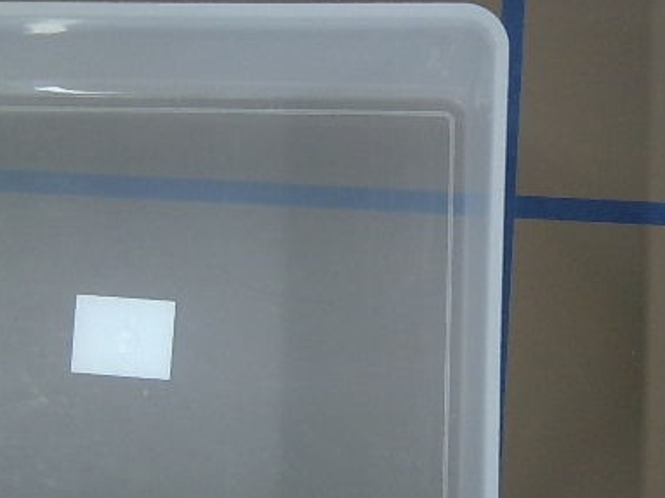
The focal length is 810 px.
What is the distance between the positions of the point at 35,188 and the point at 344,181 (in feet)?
0.46

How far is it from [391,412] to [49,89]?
210 millimetres

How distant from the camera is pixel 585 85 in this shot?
0.34 meters

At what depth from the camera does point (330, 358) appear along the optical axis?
0.36 metres

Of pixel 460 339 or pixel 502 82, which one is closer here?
pixel 502 82

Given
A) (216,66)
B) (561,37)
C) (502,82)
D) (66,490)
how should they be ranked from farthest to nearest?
(66,490)
(561,37)
(216,66)
(502,82)

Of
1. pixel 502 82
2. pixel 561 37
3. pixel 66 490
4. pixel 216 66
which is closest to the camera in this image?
pixel 502 82

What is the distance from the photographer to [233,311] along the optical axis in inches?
14.31

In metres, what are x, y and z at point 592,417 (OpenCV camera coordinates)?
(0.113, 0.073, 0.342)

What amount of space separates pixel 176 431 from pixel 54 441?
5.5cm

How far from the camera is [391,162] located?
35.4 cm

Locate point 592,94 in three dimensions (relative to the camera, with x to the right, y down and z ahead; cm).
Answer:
(11.3, -6.7, 34.3)

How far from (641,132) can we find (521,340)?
10.5 centimetres

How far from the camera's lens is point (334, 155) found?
14.09 inches

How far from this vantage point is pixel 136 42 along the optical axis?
0.966 feet

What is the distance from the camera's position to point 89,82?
0.36m

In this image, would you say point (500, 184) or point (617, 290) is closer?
point (500, 184)

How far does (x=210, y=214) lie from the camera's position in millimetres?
365

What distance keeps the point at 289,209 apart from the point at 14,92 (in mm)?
134

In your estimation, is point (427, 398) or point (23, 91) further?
point (23, 91)

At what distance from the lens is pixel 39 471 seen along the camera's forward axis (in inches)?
14.81

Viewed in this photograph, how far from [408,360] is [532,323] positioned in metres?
0.06

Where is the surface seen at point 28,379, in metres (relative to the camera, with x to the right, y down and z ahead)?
(-0.135, 0.058, 0.377)
